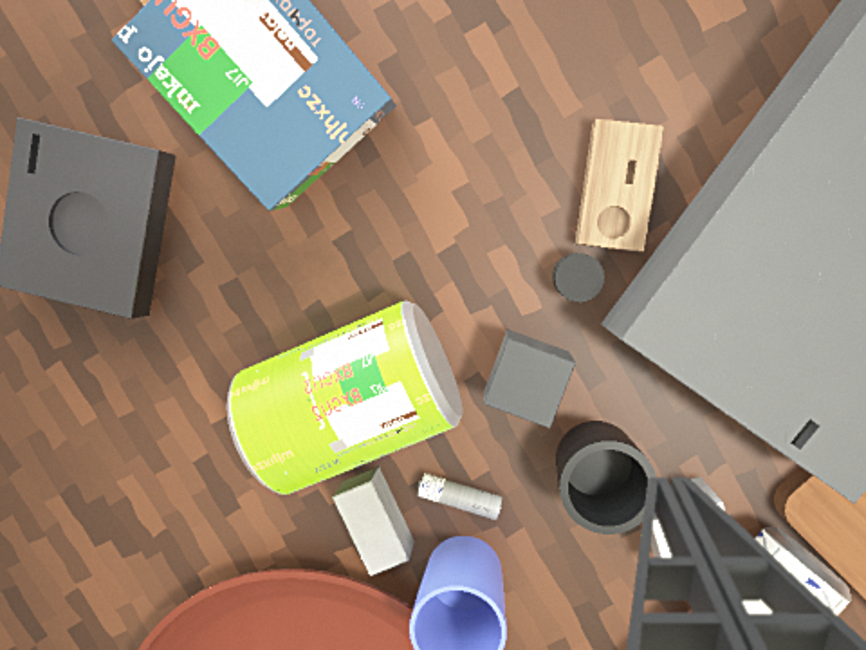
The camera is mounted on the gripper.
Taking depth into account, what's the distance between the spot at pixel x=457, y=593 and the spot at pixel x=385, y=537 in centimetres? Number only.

6.3

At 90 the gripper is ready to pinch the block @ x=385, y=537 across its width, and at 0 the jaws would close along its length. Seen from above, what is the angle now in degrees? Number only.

66

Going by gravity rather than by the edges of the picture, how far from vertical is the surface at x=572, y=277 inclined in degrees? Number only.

90

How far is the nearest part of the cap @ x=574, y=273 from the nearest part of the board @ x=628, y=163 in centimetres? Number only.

0.5

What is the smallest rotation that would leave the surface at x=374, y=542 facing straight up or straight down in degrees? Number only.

0

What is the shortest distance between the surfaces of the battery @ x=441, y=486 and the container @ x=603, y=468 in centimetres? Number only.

3.7

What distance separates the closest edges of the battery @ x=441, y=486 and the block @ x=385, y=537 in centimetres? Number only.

1.7

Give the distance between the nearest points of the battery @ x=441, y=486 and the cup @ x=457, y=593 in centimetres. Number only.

1.8

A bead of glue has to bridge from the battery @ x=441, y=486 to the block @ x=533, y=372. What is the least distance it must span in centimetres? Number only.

5.8

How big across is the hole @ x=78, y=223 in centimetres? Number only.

3.7

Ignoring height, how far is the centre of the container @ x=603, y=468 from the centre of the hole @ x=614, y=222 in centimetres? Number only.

14.2

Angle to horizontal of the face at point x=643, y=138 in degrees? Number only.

0

